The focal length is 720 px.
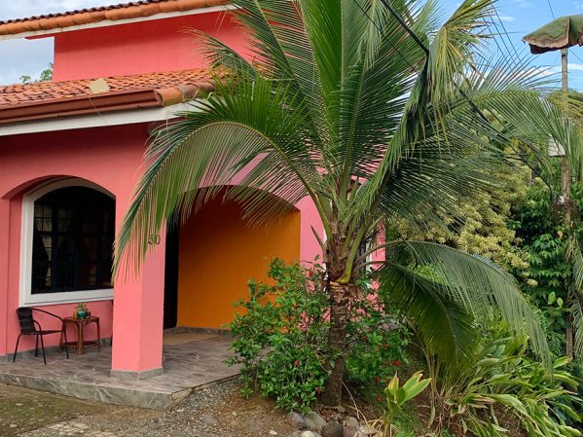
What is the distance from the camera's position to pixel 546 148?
789cm

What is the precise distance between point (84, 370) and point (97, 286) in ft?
9.02

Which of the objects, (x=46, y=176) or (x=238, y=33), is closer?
(x=46, y=176)

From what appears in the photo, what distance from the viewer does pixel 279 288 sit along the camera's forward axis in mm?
8164

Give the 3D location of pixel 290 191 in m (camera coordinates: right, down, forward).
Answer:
(0.00, -0.29, 7.72)

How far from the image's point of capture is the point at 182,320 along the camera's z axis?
13.2 m

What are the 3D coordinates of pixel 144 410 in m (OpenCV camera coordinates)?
(-1.59, 2.09, 8.03)

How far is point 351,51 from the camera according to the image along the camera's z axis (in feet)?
21.9

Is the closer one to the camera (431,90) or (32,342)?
(431,90)

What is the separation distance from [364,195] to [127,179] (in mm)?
3283

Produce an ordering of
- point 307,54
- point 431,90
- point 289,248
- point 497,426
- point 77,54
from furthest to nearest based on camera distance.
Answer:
point 77,54
point 289,248
point 497,426
point 307,54
point 431,90

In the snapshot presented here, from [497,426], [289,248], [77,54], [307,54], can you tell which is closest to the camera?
[307,54]

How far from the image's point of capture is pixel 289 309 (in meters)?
7.97

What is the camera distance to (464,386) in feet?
30.8

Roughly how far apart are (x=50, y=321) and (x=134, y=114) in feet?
13.4

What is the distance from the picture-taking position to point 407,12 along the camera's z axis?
22.7 ft

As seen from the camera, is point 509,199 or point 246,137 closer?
point 246,137

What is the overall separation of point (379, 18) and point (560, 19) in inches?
65.7

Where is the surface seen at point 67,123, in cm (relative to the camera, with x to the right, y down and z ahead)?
(-262, -113, 878)

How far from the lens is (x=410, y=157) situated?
22.0ft

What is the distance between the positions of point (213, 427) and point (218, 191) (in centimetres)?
497

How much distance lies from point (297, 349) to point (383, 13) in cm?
365

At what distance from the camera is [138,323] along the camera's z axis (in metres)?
8.61
